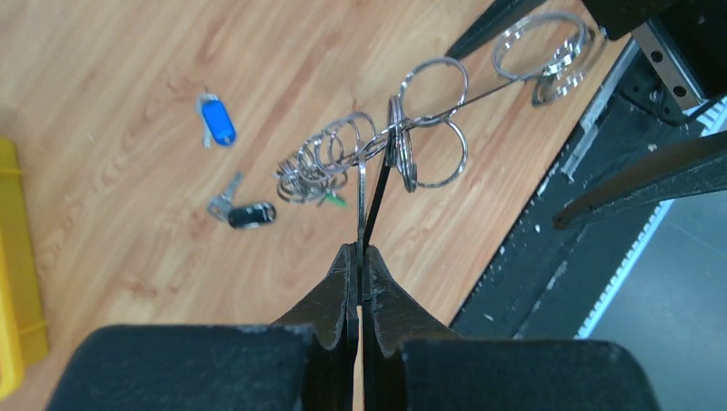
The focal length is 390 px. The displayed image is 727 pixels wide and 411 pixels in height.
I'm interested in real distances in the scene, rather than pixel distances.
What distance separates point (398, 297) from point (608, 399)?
6.4 cm

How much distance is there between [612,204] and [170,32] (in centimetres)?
41.6

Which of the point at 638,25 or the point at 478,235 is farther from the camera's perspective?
the point at 478,235

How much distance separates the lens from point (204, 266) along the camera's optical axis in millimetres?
396

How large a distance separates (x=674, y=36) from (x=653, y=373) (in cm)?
38.5

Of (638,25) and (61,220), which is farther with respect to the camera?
(61,220)

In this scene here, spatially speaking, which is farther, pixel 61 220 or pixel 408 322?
pixel 61 220

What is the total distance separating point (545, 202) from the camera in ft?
1.348

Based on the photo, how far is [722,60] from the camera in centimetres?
17.2

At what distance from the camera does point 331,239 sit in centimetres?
40.2

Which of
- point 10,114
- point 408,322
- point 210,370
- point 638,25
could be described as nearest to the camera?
point 210,370

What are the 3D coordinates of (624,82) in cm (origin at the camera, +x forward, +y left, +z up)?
(41.0, -27.5, 13.0)

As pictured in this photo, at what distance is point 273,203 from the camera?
0.399m

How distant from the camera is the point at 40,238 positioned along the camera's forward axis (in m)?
0.388

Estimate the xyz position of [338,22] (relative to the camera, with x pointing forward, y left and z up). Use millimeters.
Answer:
(401, 26, 188)

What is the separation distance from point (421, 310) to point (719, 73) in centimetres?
19.2

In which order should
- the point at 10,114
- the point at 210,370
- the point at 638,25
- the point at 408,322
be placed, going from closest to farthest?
the point at 210,370
the point at 408,322
the point at 638,25
the point at 10,114

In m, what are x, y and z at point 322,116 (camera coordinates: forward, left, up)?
(0.401, 0.042, 0.091)

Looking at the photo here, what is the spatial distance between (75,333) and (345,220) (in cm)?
29.5

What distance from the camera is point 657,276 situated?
41.4cm

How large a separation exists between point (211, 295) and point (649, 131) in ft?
1.599

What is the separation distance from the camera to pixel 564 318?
40.9cm

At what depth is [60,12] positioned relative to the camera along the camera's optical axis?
0.388 meters
